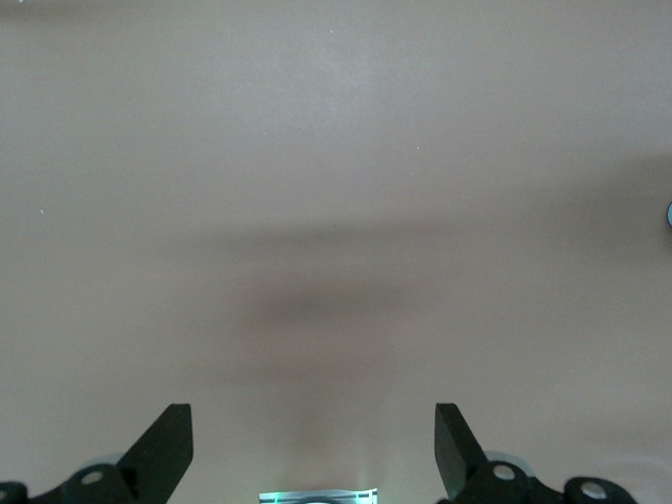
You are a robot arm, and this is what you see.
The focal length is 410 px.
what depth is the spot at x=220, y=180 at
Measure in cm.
53.6 centimetres

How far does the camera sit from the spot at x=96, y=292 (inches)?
22.5 inches

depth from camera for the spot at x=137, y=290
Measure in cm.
57.2 centimetres

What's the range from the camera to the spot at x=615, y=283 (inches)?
23.1 inches

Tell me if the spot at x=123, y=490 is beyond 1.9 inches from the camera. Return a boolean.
true

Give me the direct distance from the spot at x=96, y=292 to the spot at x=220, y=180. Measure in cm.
23.9 centimetres

